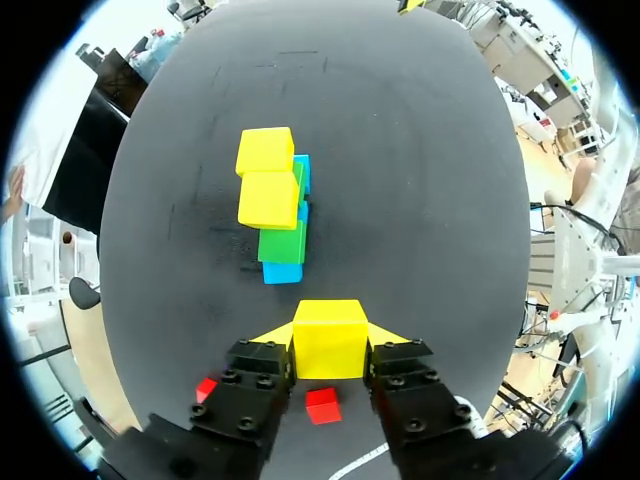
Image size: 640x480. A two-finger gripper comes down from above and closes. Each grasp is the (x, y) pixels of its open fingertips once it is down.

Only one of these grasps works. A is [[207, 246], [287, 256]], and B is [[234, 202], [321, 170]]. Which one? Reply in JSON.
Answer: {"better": "B", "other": "slips"}

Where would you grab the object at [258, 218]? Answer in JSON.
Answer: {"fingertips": [[236, 189], [315, 186]]}

